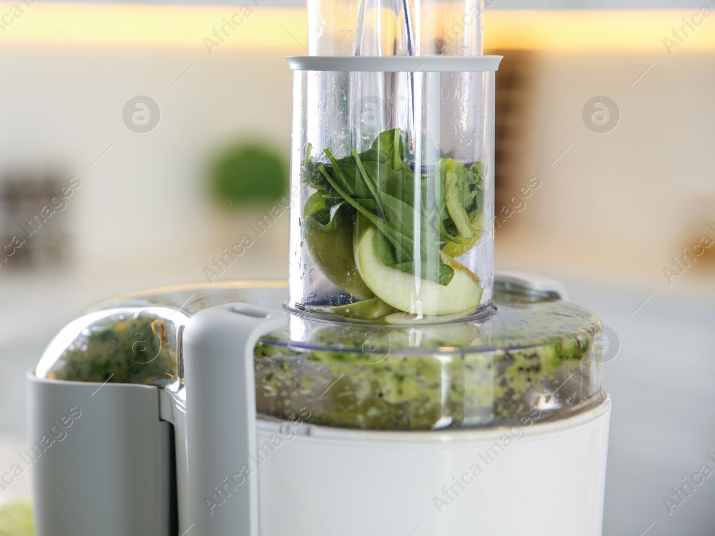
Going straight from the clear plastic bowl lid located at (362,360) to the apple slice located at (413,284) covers 43 mm.
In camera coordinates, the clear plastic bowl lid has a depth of 490 mm.
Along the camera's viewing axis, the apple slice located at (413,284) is 514 mm out.
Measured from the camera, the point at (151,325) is 562 mm away.
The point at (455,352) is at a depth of 490 mm.
